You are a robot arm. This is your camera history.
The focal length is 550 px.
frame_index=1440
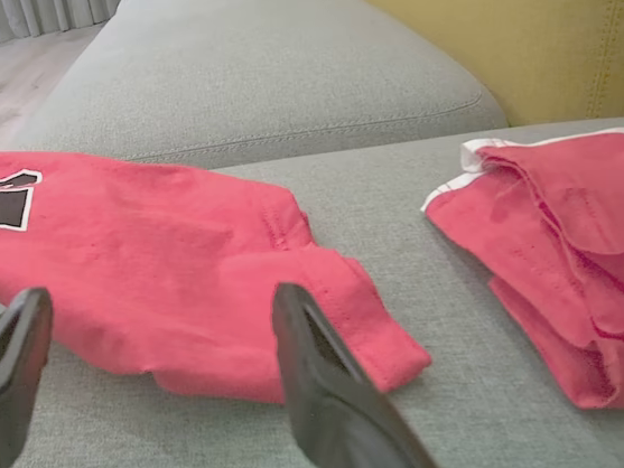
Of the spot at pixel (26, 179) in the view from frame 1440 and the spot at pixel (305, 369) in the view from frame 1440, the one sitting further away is the spot at pixel (26, 179) in the view from frame 1440.
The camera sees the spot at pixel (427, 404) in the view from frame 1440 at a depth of 20.4 centimeters.
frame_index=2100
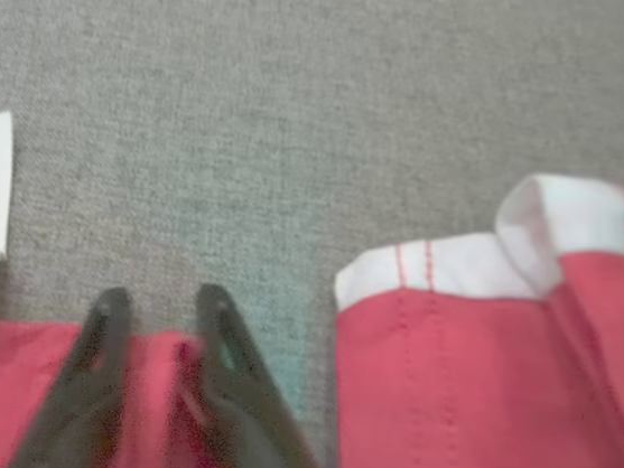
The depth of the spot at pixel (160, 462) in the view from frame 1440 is 17.7 centimeters.
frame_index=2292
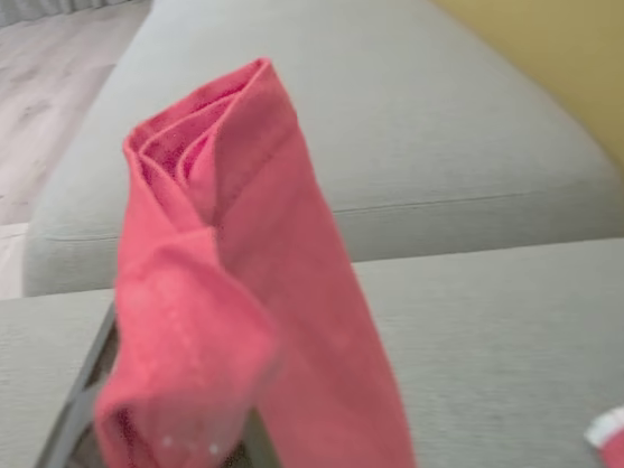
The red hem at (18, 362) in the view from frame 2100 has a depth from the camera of 8.6 centimeters.
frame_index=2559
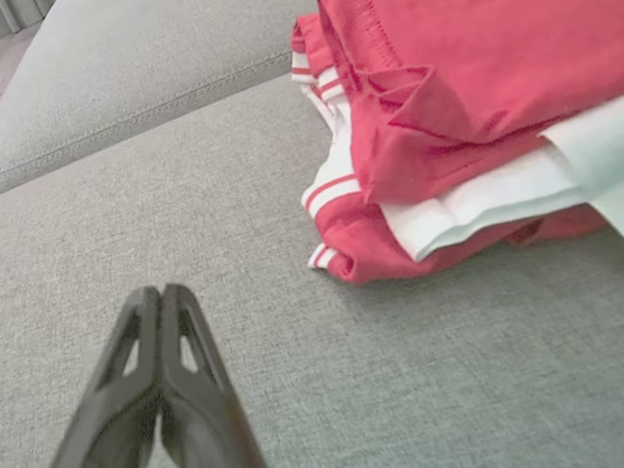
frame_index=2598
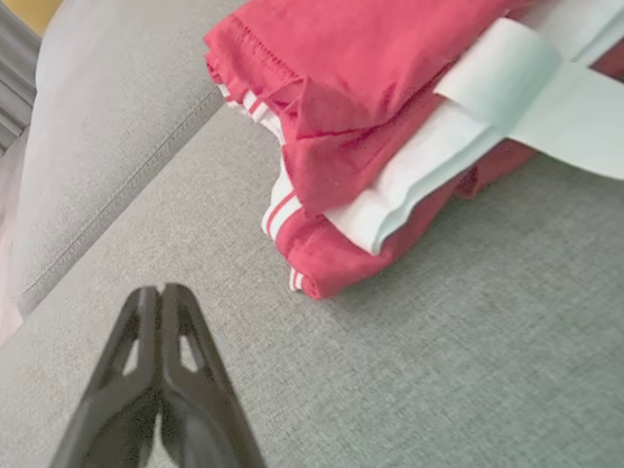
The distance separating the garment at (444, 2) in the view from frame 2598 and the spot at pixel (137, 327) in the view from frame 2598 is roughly 14.7 centimeters.
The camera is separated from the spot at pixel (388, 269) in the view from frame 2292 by 37.8 centimeters.
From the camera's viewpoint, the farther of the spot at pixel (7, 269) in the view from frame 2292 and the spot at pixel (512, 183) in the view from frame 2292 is the spot at pixel (7, 269) in the view from frame 2292.
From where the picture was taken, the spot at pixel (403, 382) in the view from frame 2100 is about 9.6 centimeters away.
